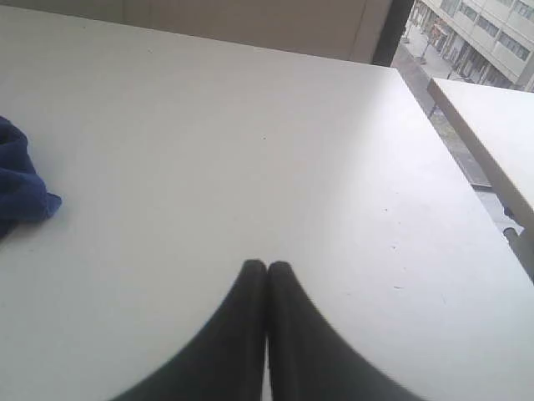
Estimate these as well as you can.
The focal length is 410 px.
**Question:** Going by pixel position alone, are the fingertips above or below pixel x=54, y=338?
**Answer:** above

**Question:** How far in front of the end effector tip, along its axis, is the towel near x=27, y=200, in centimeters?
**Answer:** 17.9 cm

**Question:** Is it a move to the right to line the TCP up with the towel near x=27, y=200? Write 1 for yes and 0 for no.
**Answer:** 0

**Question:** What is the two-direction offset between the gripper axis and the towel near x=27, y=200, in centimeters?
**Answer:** left 17.1 cm and down 4.5 cm

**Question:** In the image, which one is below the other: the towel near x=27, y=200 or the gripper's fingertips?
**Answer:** the gripper's fingertips

